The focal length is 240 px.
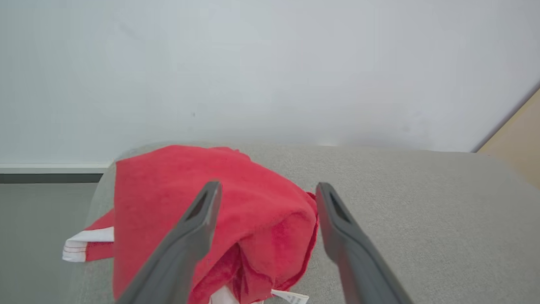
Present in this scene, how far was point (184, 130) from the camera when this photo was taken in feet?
2.044

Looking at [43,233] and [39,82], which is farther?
[43,233]

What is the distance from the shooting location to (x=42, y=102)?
51.5 centimetres

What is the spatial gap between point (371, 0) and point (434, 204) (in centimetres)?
41.9

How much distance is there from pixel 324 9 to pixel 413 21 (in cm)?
21.4

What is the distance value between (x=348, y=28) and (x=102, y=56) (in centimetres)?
51.1

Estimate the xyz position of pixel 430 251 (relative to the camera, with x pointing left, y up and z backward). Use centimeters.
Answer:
(-21.7, -13.4, -30.9)

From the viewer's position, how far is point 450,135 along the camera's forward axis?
0.793 metres

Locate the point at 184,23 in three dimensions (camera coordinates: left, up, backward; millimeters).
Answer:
(166, 247, -480)

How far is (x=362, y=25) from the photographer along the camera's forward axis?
1.761 feet

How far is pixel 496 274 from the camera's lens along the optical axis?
297 millimetres

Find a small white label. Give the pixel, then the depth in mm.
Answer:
[291,298], 232 mm

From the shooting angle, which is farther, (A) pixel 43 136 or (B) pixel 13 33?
(A) pixel 43 136

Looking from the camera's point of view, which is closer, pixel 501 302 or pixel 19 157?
pixel 501 302

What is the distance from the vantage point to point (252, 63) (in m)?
0.549

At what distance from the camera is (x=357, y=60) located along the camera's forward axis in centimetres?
58.3

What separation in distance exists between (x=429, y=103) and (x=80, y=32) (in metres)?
0.852

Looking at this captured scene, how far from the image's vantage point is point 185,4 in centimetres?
46.1
